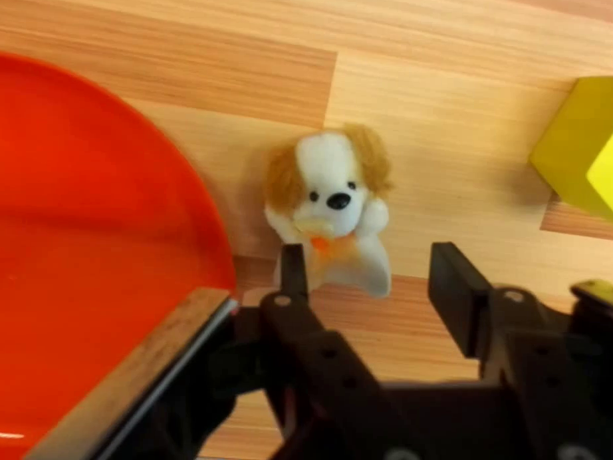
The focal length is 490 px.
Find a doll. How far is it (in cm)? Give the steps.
Pixel: (325, 180)
Edges: (327, 129), (327, 282)
Span in the image = 282 - 129 = 153 px
Real span ~ 6.1 cm
Distance = focal length * real span / span in the image = 490 * 6.1 / 153 = 19.5 cm
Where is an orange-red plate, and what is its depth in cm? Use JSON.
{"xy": [32, 200], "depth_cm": 19.8}
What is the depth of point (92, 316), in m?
0.213
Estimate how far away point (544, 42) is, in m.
0.201
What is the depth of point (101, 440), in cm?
8.0
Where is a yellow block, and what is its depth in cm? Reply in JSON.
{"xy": [611, 146], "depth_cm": 17.6}
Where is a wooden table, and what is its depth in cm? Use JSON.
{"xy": [451, 53], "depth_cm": 19.9}
